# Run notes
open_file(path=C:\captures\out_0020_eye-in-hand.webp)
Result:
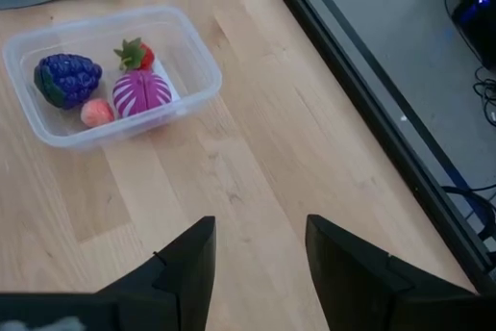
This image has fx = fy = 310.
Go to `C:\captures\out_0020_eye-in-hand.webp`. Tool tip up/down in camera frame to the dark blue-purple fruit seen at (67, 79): up
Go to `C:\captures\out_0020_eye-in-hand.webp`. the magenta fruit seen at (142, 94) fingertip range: 22.4 cm
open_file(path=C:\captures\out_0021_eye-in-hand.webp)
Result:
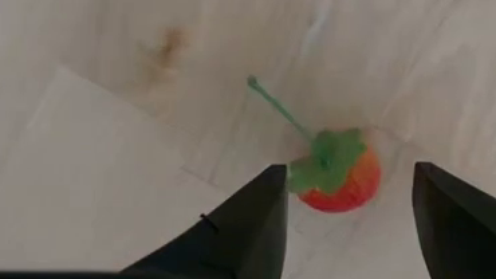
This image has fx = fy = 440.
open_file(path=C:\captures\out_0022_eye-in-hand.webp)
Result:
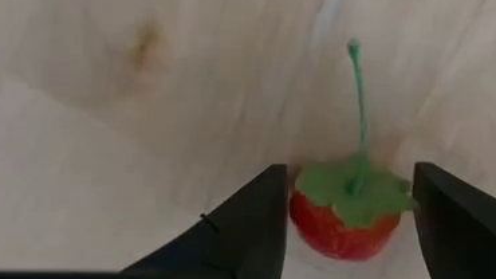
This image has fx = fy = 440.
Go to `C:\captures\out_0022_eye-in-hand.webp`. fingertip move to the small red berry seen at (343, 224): 0.2 cm to the left, 0.7 cm down, 0.9 cm back
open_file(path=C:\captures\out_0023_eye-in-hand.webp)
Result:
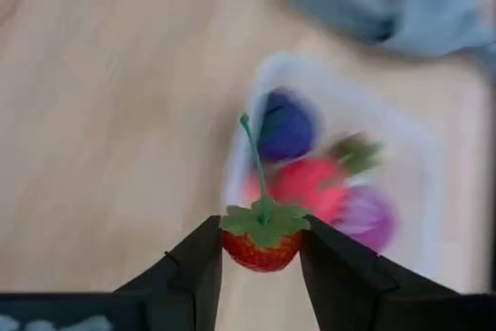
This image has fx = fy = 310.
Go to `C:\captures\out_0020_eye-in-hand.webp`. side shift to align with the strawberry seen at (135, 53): 10.9 cm to the left
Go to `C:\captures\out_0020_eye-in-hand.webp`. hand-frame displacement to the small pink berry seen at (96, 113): 13.4 cm to the left, 0.9 cm up, 19.3 cm forward
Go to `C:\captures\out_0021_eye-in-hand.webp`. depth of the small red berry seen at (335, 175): 14.1 cm
